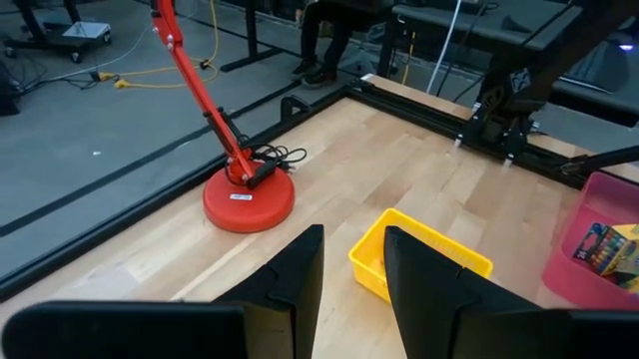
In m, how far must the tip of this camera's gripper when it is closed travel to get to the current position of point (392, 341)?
0.33

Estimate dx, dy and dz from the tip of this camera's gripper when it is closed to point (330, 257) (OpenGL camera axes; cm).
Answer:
(0.2, -8.9, -36.0)

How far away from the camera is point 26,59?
279.1 cm

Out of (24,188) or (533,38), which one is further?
(24,188)

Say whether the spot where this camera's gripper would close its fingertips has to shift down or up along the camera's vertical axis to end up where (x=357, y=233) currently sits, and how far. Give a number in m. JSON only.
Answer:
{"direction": "down", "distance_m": 0.061}

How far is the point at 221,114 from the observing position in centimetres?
48.1

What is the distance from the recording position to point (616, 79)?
87.6cm

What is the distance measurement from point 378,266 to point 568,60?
0.44 metres

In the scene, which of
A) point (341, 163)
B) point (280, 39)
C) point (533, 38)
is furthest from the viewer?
point (280, 39)

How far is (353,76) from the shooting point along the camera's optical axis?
295.5cm

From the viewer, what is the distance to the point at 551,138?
0.77 metres

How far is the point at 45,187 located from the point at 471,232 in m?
2.07

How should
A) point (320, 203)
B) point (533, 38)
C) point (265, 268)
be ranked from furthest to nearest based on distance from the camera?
1. point (533, 38)
2. point (320, 203)
3. point (265, 268)

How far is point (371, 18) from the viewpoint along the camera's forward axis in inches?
91.80

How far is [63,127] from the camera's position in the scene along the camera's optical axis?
6.922 feet

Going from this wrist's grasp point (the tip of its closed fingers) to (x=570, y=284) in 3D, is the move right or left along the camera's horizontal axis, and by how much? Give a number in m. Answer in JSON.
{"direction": "right", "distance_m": 0.321}

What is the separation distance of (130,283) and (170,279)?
49 millimetres

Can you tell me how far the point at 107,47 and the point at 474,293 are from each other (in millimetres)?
3999

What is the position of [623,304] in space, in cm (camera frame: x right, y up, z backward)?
(36.7, -14.8, -39.1)

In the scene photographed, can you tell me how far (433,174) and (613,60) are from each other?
82.4cm

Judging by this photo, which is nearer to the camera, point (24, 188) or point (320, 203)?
point (320, 203)

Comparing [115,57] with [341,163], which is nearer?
[341,163]

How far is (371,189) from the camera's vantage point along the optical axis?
58.7cm

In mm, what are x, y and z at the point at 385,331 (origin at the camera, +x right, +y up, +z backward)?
(77, -182, -394)

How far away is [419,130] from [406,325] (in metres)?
0.72

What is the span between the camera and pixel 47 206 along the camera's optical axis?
1595 mm

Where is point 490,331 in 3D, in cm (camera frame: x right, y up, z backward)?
(2.6, -2.3, -4.9)
